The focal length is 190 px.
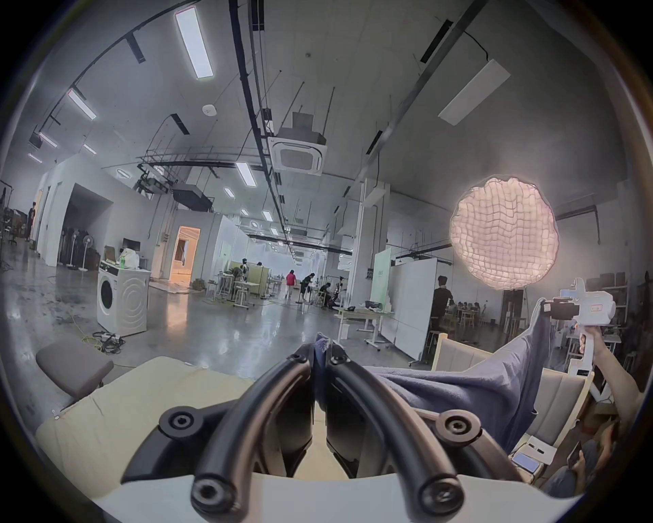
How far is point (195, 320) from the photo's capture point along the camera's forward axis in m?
3.066

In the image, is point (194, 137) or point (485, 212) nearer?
point (485, 212)

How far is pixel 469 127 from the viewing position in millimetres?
3021

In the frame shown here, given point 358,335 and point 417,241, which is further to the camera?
point 417,241

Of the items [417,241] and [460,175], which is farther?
[417,241]

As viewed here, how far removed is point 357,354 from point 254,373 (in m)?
1.796

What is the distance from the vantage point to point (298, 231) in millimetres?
7915

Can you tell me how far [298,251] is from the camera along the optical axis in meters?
7.587

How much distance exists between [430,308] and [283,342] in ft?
8.380

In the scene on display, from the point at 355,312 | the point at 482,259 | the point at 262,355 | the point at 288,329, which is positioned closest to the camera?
the point at 482,259

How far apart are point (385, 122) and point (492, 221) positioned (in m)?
4.303

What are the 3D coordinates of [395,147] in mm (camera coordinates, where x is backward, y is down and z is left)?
(-4682, -3263, -1942)

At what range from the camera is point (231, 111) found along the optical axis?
372.1cm

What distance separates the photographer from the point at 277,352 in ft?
8.758

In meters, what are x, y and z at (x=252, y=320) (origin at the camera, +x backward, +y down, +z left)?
(-4.169, 1.349, 1.742)

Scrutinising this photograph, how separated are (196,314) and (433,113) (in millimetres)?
6917

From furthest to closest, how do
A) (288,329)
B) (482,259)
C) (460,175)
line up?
1. (460,175)
2. (288,329)
3. (482,259)

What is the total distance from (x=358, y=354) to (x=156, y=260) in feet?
23.699

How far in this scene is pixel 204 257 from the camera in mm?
6085

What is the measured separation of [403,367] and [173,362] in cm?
293.6

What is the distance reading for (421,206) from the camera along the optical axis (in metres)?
7.349

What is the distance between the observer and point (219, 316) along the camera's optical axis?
12.637 feet

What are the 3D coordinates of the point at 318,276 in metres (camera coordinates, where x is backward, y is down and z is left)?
(-7.520, 0.571, 0.316)
